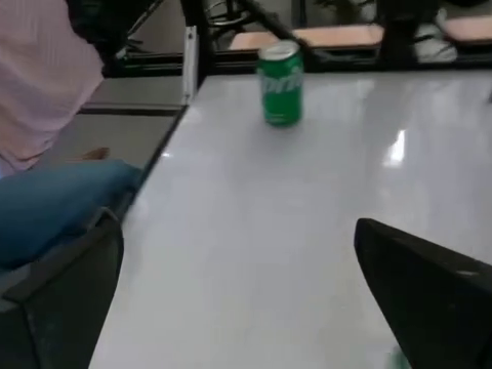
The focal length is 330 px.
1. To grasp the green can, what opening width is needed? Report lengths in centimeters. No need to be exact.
Roughly 6 cm
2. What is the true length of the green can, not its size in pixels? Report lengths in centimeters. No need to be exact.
Roughly 13 cm
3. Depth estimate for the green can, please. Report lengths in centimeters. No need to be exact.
Roughly 48 cm
